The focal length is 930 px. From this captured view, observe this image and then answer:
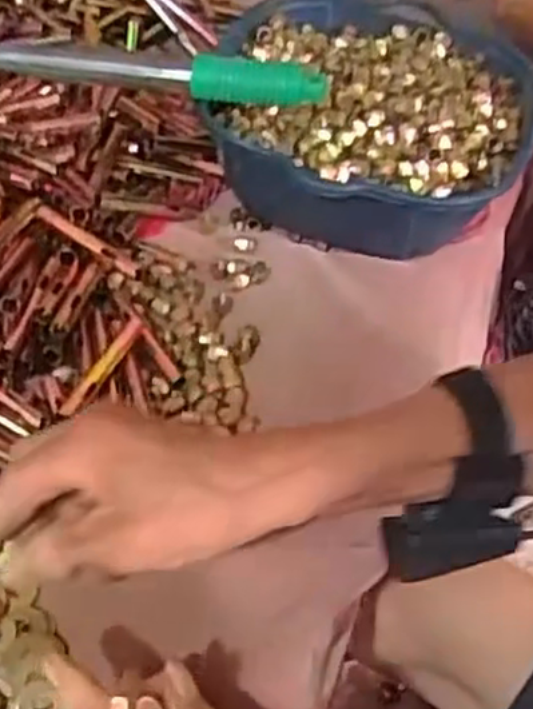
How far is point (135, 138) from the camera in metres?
0.689

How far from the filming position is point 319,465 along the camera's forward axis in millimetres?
411

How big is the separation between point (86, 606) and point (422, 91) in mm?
411

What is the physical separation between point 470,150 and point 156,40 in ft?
1.076

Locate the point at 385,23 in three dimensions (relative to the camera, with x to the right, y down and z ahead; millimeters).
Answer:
(90, -250, 726)

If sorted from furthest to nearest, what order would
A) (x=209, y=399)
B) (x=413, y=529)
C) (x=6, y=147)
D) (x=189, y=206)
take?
(x=189, y=206)
(x=6, y=147)
(x=209, y=399)
(x=413, y=529)

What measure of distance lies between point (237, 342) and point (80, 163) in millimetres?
189

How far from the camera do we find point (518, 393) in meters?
0.439

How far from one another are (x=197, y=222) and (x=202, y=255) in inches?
1.40

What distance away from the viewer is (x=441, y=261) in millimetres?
652

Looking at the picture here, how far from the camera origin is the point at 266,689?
0.442 metres

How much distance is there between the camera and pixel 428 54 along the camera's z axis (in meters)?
0.696

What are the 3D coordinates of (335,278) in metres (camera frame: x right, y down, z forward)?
(0.047, -0.052, 0.643)

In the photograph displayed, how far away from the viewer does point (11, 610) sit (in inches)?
18.07

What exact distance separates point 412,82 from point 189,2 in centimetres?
27.9

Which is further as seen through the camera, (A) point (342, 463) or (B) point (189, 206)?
(B) point (189, 206)

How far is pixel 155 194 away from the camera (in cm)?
68.2

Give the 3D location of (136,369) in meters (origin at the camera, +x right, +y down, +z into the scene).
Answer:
(-0.078, 0.009, 0.559)

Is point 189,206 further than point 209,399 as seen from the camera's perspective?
Yes

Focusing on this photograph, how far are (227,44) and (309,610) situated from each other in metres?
0.430

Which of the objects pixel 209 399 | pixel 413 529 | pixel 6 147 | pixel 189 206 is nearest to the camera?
pixel 413 529

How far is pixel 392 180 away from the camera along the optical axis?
614mm

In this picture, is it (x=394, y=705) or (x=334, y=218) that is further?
(x=394, y=705)
